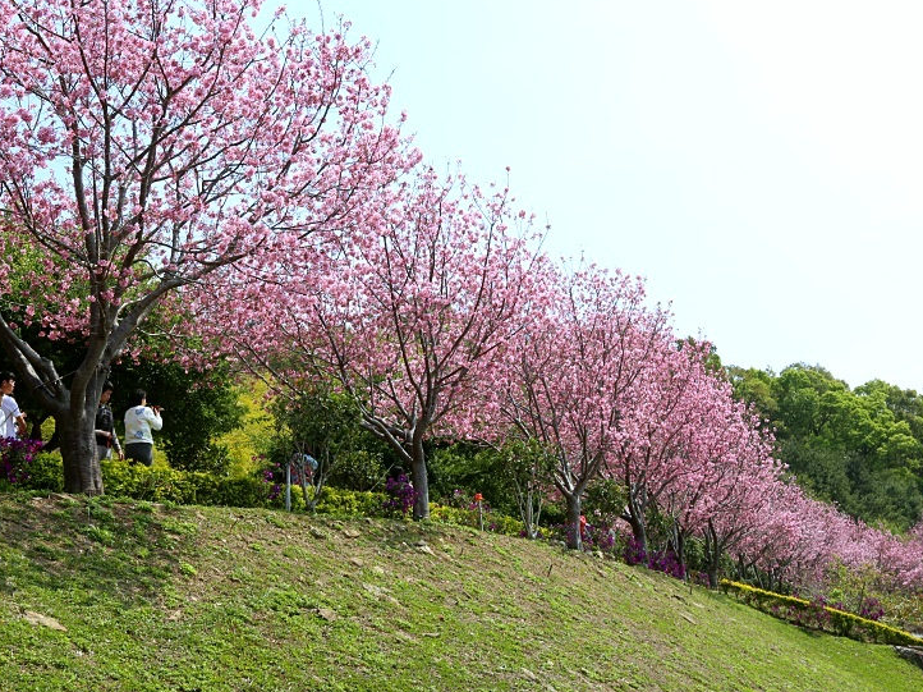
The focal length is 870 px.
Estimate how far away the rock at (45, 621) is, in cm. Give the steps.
Opposite edges: (23, 615), (66, 628)
True size ≈ 30.3 cm
Size in the image = √((66 - 23)² + (628 - 615)²) = 45 px
Distance = focal length · true size / size in the image = 870 · 30.3 / 45 = 585.8 cm
